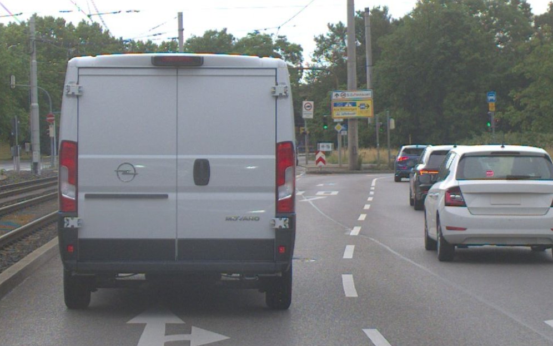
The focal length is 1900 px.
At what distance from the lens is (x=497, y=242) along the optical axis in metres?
22.7

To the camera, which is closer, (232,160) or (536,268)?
(232,160)

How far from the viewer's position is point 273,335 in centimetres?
1475

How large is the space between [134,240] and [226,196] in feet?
2.69

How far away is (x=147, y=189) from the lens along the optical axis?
1542 centimetres

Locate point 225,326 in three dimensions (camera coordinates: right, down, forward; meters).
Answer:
(-0.41, 1.23, 15.39)

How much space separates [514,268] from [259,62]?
7877 millimetres

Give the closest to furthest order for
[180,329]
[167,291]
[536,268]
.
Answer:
1. [180,329]
2. [167,291]
3. [536,268]

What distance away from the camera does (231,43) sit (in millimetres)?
15416

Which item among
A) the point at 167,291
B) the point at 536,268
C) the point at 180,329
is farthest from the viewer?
the point at 536,268

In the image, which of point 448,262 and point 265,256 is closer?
point 265,256

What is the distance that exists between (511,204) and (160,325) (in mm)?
8148

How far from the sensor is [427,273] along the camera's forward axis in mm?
21338

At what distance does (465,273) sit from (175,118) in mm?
6833

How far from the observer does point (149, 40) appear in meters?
15.4

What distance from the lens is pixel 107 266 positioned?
15362mm

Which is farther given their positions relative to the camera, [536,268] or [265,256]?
[536,268]

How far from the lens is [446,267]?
902 inches

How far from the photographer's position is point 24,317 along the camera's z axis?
1576 cm

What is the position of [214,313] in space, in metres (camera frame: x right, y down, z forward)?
(-0.53, 1.19, 16.26)

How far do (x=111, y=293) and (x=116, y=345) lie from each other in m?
1.67

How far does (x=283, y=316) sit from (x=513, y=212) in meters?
7.05

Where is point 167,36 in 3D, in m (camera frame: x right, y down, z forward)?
(-0.88, -1.10, 15.42)
